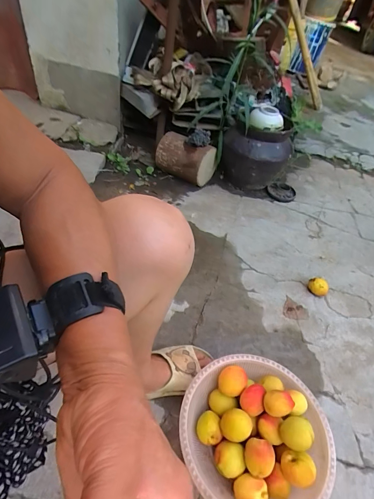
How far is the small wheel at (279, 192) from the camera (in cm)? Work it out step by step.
Edges: (267, 185), (294, 199)
Actual size: about 12.7 cm
Size in pixels = sqrt((294 - 267)^2 + (199 - 185)^2) = 30 px
Focal length: about 300 px
Depth = focal length * actual size / size in pixels = 300 * 12.7 / 30 = 127.0 cm
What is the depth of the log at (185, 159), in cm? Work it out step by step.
Edges: (157, 145), (214, 171)
Actual size: about 24.0 cm
Size in pixels = sqrt((214 - 157)^2 + (171 - 145)^2) = 63 px
Depth = focal length * actual size / size in pixels = 300 * 24.0 / 63 = 114.3 cm
